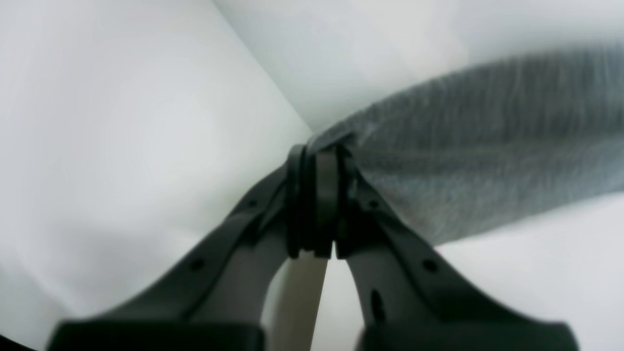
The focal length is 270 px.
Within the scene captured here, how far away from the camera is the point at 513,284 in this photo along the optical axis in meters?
0.38

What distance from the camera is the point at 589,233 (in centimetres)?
35.0

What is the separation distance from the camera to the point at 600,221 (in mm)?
351

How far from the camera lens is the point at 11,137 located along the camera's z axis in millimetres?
261

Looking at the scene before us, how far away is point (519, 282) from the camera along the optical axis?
377 mm

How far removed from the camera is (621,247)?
0.33 metres

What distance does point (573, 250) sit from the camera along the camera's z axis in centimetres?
35.7
